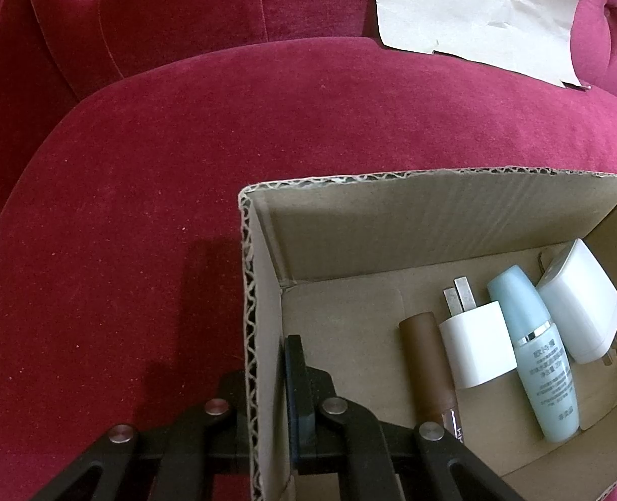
For the crimson velvet seat cushion at (101, 270) and the open cardboard box at (429, 199), how much farther from the camera is the first?
A: 10.0 cm
B: 5.2 cm

B

How much farther from the camera is pixel (331, 29) than the white plug adapter at (477, 346)?
A: 17.8 cm
B: 66.0 cm
C: 34.3 cm

A

Distance from pixel (516, 276) to pixel (108, 30)?
A: 206.4 cm
B: 43.2 cm
C: 451.4 cm
D: 94.4 cm

B

Measure the open cardboard box at (429, 199) to the brown tube at (426, 365), straight line.
A: 3.0 cm
B: 28.6 cm
C: 6.4 cm
D: 13.5 cm

C

Estimate depth: the pale blue bottle at (535, 350).
A: 22.1 cm
B: 10.2 cm

B

